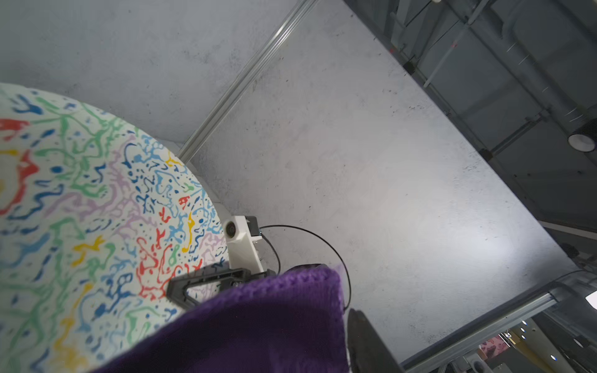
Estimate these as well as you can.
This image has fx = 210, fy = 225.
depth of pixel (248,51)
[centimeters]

Pixel (248,51) has a depth from the camera of 61.6 cm.

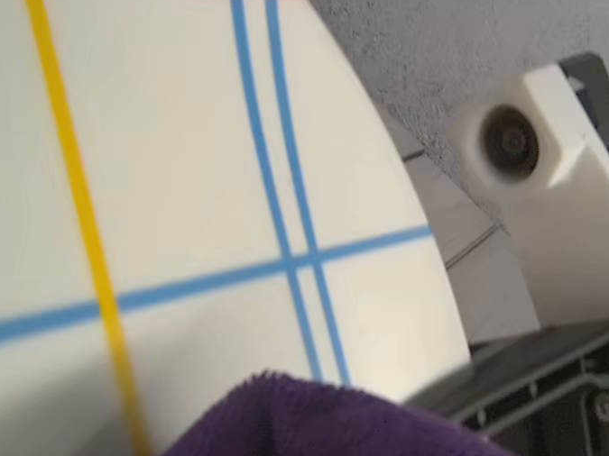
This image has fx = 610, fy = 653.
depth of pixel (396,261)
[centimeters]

Pixel (396,261) has a depth from the camera of 13.3 cm.

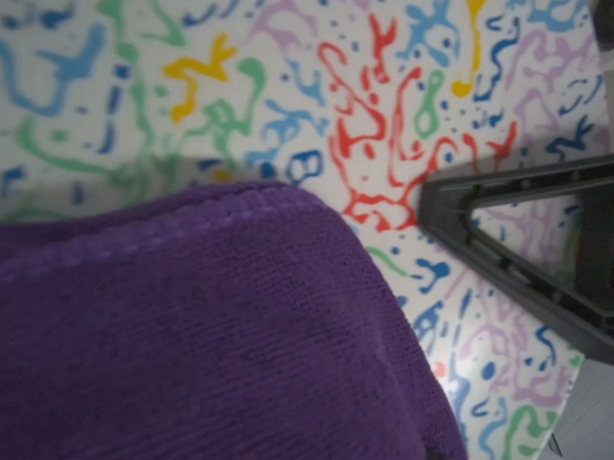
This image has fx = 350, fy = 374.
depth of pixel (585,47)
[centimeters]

Pixel (585,47) has a depth from the camera of 11.2 cm.

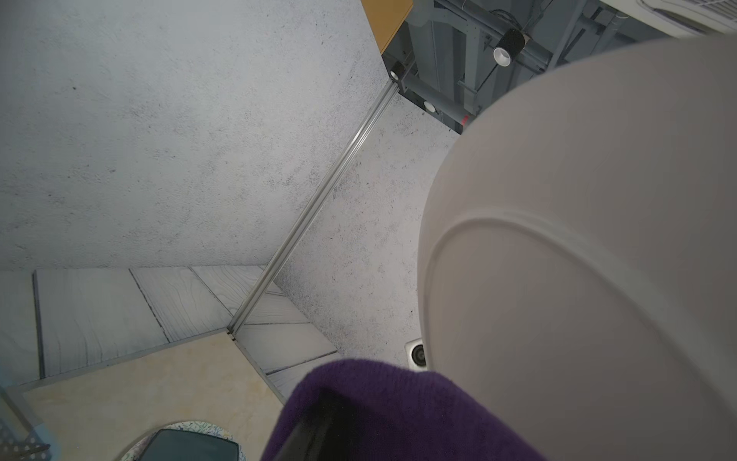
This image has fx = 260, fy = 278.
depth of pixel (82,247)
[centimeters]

Pixel (82,247) has a depth from the camera of 42.5 cm.

